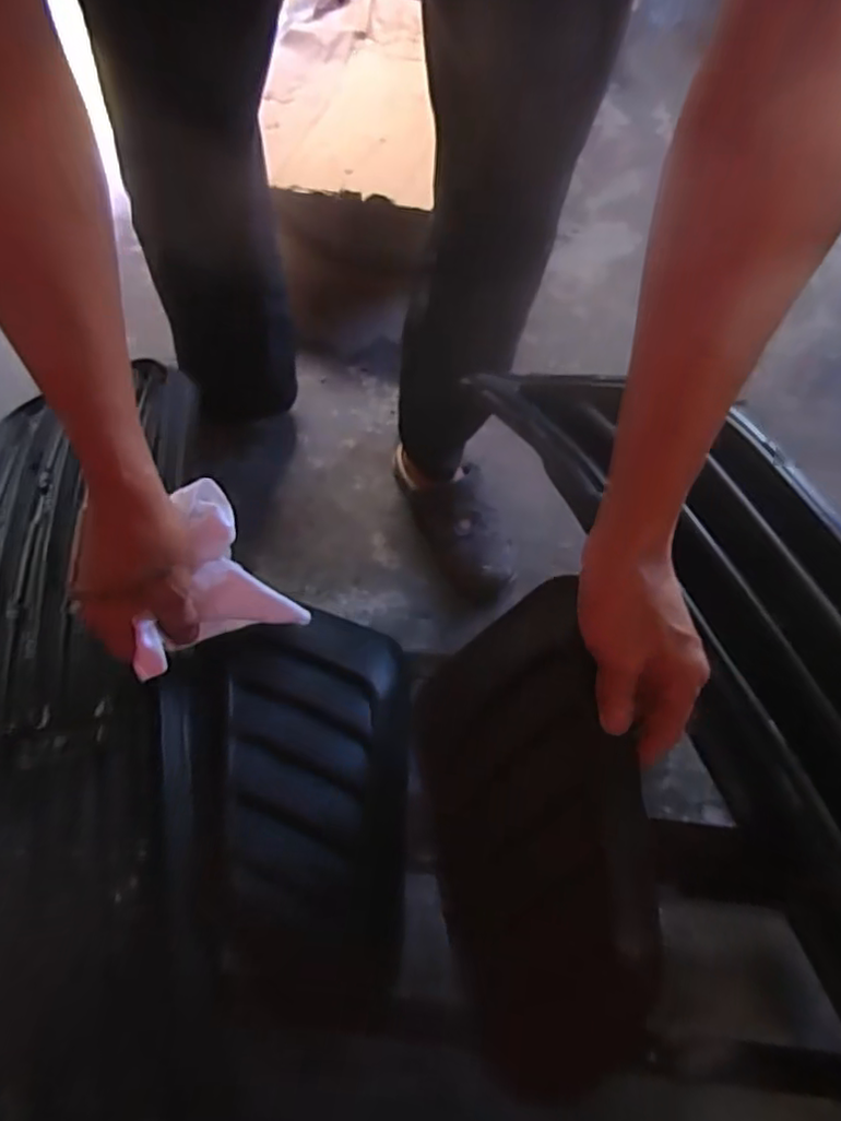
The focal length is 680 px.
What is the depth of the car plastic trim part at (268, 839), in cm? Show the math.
Opposite edges: (315, 610), (315, 1015)
Actual span ≈ 29.7 cm
Apparent span = 1015 - 610 = 405 px
Distance = focal length × actual span / apparent span = 680 × 29.7 / 405 = 49.9 cm
